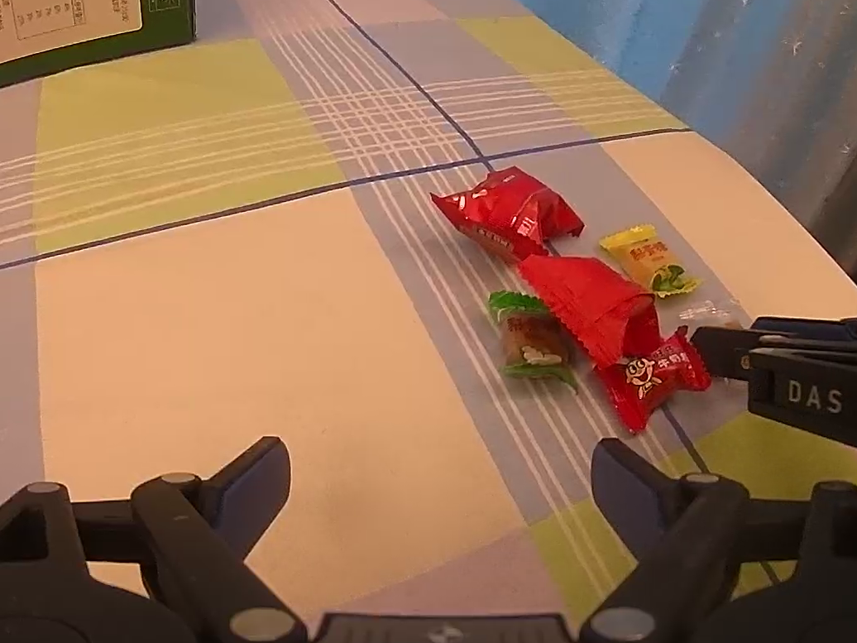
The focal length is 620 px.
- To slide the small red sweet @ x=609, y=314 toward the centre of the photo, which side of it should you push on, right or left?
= right
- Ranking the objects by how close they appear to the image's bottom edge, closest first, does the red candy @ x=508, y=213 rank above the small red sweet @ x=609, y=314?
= no
